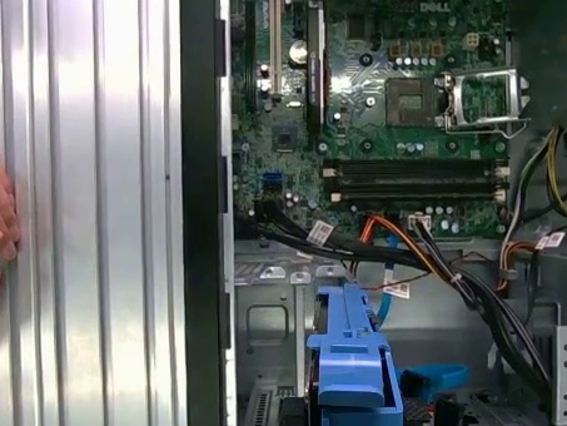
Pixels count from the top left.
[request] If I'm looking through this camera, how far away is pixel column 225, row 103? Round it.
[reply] 0.28 meters
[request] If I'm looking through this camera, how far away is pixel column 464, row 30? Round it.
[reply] 0.43 meters
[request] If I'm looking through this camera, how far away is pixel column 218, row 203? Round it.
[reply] 0.28 meters
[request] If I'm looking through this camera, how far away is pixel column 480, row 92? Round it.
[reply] 0.43 meters
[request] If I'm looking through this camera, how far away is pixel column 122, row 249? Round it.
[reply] 0.46 meters
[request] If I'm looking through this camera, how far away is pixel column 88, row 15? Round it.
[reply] 0.46 meters
